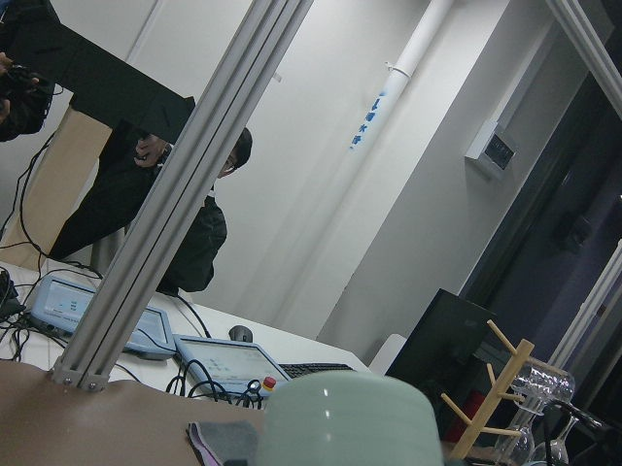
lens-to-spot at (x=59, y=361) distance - 0.59m
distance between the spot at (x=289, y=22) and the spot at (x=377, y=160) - 2.11m
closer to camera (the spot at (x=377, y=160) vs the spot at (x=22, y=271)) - The spot at (x=22, y=271)
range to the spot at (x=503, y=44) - 2.48m
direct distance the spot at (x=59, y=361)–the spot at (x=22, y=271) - 0.59m
